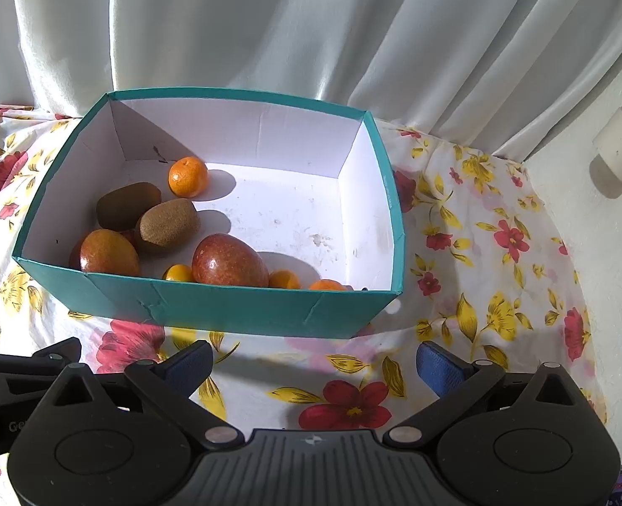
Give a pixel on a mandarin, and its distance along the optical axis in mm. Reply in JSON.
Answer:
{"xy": [187, 176], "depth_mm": 301}

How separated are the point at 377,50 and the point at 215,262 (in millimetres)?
339

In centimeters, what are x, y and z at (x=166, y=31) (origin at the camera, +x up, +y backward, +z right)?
(27.6, -28.4, -17.7)

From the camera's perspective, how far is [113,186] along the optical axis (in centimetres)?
31.4

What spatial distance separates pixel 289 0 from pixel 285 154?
0.200 meters

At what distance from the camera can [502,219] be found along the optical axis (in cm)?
42.5

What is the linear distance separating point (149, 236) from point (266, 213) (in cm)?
12.9

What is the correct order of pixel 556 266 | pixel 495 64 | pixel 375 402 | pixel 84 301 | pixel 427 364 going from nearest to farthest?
pixel 427 364, pixel 84 301, pixel 375 402, pixel 495 64, pixel 556 266

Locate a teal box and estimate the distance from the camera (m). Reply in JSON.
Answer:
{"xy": [233, 308], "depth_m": 0.205}

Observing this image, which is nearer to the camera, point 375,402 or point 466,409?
point 466,409

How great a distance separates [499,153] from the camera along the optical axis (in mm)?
515

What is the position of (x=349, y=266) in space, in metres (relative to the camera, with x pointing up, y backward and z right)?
(-0.014, -0.319, 0.040)

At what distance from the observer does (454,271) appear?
0.351 meters

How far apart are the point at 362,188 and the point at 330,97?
199mm

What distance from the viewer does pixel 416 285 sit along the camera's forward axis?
0.331 m

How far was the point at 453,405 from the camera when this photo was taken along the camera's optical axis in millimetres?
63

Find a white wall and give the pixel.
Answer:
(602,237)

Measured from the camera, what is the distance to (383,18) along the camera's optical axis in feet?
0.989

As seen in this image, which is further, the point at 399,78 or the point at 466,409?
the point at 399,78

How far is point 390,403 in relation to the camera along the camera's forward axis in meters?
0.262
